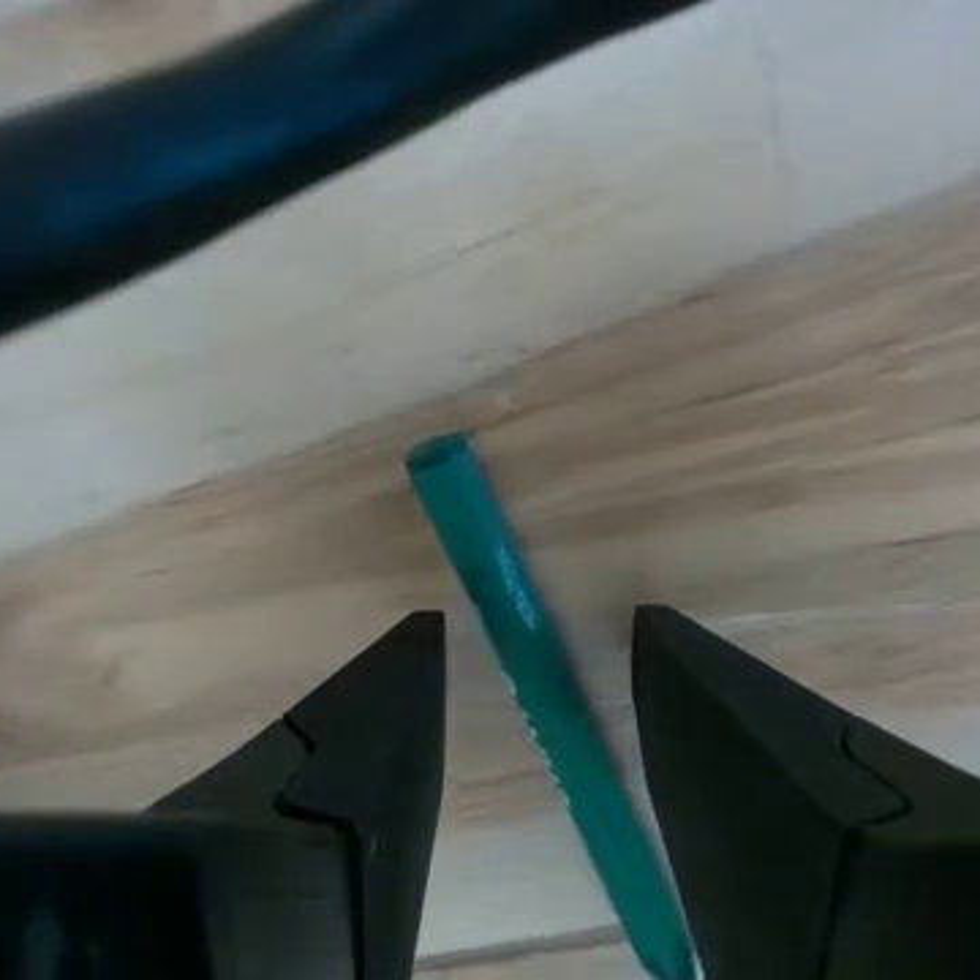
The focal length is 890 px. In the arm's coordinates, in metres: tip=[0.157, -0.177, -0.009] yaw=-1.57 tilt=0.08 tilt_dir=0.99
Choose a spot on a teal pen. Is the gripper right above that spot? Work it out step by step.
Teal pen: pixel (524, 668)
Going straight down, the gripper lands at: (543, 630)
Gap right in the picture: about -0.002 m
Gap up in the picture: about -0.006 m
Picture right, in the arm's axes = (cos(yaw), sin(yaw)) = (cos(-1.57), sin(-1.57)) = (0.001, -1.000)
Picture up, in the arm's axes = (-sin(yaw), cos(yaw)) = (1.000, 0.001)
Move = gap right * picture right + gap up * picture up = -0.002 * (0.001, -1.000) + (-0.006) * (1.000, 0.001) = (-0.006, 0.002) m
New position = tip + move = (0.157, -0.177) + (-0.006, 0.002) = (0.151, -0.175) m
Distance to move = sqrt((-0.006)^2 + 0.002^2) = 0.006 m
Lined up (within 0.02 m)? 0.006 < 0.02, so yes
